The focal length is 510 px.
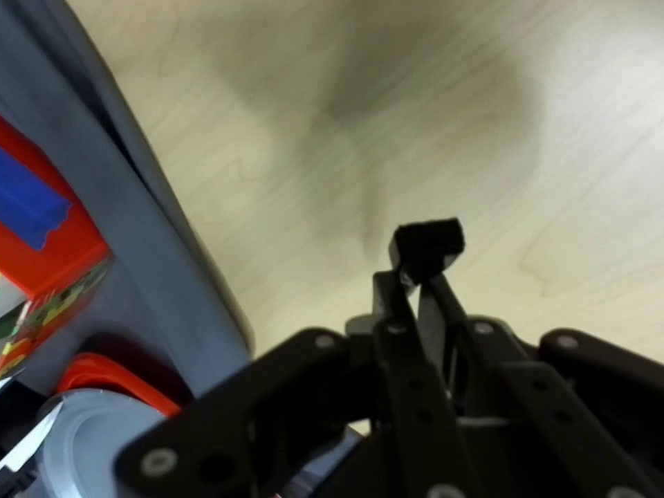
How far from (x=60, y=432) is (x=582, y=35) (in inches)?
18.26

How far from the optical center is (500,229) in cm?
28.3

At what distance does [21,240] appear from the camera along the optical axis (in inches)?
10.67

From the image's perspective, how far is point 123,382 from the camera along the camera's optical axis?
1.227 ft

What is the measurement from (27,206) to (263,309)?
0.516 feet

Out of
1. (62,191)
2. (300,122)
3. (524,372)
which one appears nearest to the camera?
(524,372)

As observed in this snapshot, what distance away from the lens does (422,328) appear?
166 millimetres

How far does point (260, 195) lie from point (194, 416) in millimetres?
225

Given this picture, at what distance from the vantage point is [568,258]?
0.921ft

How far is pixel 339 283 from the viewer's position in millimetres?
326

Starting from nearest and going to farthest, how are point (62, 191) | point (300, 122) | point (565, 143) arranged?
point (565, 143)
point (300, 122)
point (62, 191)

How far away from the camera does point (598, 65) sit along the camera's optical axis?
0.234m

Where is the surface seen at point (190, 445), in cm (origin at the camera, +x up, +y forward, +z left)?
(-3.4, 8.7, 2.4)

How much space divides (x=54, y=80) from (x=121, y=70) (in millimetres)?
36

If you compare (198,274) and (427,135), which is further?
(198,274)

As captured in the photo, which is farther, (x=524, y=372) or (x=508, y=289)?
(x=508, y=289)

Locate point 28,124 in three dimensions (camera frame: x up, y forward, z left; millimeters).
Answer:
(72, 290, 176)

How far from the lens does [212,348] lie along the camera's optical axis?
327 millimetres

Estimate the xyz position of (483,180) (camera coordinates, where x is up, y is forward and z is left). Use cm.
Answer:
(3.6, 27.1, -8.0)

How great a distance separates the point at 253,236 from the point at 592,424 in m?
0.257

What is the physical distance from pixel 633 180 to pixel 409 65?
12.5 centimetres

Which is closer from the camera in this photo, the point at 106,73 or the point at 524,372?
the point at 524,372

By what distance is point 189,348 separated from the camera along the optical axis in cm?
32.9
